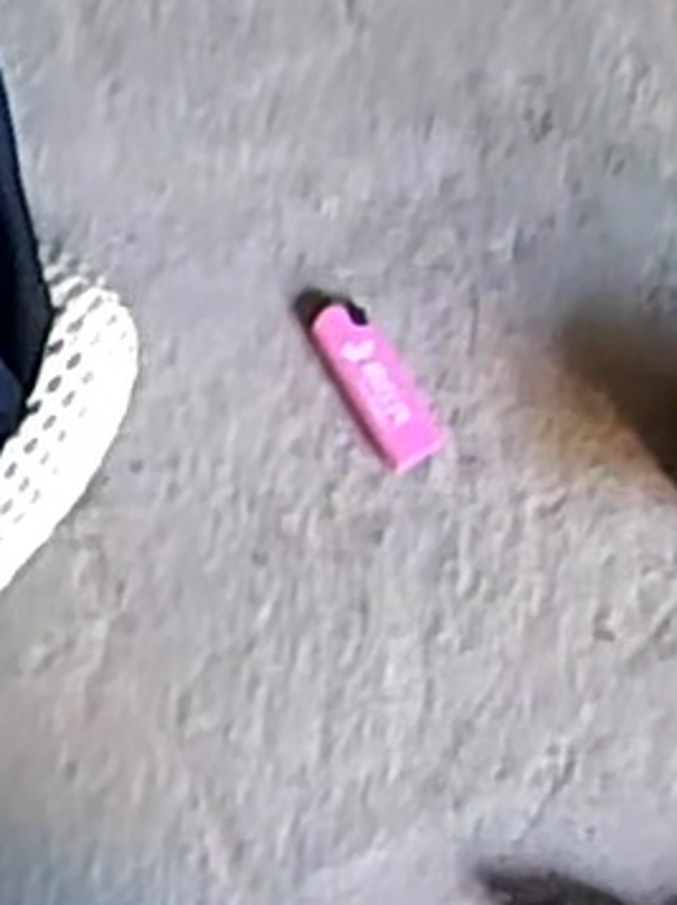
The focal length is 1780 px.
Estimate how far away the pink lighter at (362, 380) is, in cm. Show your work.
Endpoints: (315, 290), (422, 462)
Physical size ~ 7.3 cm
Apparent size = sqrt((422 - 315)**2 + (462 - 290)**2) = 203 px
Distance = focal length * physical size / apparent size = 1780 * 7.3 / 203 = 64.0 cm
